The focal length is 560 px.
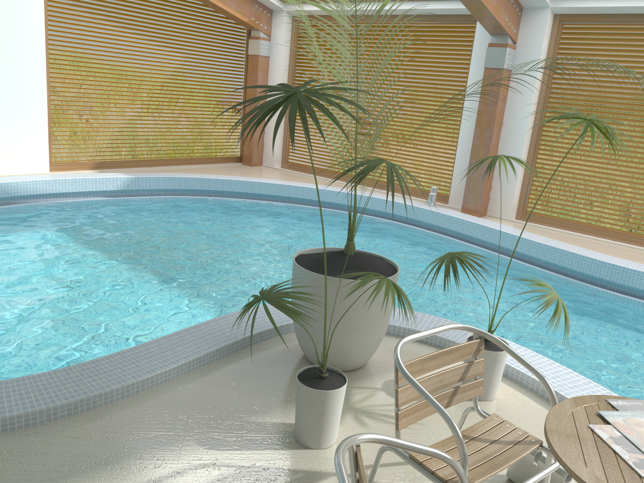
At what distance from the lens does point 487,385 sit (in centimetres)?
322

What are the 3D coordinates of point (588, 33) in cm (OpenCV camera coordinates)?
(378, -294, 790)

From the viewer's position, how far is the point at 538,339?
16.0ft

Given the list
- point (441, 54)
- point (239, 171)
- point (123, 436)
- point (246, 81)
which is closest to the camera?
point (123, 436)

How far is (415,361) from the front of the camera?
2177 millimetres

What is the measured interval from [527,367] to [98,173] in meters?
7.86

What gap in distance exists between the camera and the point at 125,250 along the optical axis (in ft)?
20.2

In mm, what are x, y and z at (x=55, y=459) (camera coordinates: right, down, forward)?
(-1160, 947, 2423)

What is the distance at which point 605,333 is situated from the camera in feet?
16.9

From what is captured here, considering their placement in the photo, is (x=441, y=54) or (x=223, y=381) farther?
(x=441, y=54)

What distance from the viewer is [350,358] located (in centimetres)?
333

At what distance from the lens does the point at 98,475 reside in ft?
7.72

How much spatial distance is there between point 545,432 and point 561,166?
7.51m

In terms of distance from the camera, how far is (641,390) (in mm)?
4129

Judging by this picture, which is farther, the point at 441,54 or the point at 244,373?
the point at 441,54

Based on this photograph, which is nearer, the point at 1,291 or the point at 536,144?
the point at 1,291

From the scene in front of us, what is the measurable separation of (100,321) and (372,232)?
4523 millimetres

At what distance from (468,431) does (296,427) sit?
0.84 m

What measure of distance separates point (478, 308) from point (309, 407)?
328 centimetres

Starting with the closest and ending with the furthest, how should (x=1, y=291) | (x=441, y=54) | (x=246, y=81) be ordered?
(x=1, y=291), (x=441, y=54), (x=246, y=81)

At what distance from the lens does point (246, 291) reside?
531cm

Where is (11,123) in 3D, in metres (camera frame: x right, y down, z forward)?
(-4.48, -1.70, 8.03)

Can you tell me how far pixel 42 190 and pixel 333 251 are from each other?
5783 mm
